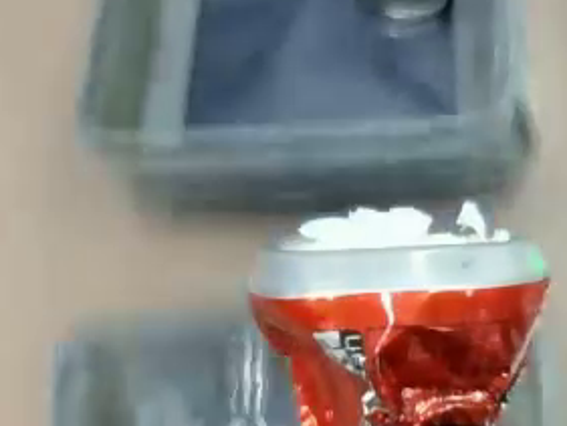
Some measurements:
(1) what depth is point (15, 136) at
(in millimeters)
Solution: about 481 millimetres
(2) How do point (126, 358) and point (422, 309) compare, which is closer to the camera?
Solution: point (422, 309)
(3) Which has the lower depth value, point (455, 279) or point (291, 219)?
Solution: point (455, 279)
(4) Check which of point (467, 194) and point (7, 112) is farther from the camera.
Solution: point (7, 112)
(5) Between point (126, 358) and point (467, 194), how far is it in millimeters?
Solution: about 191 millimetres
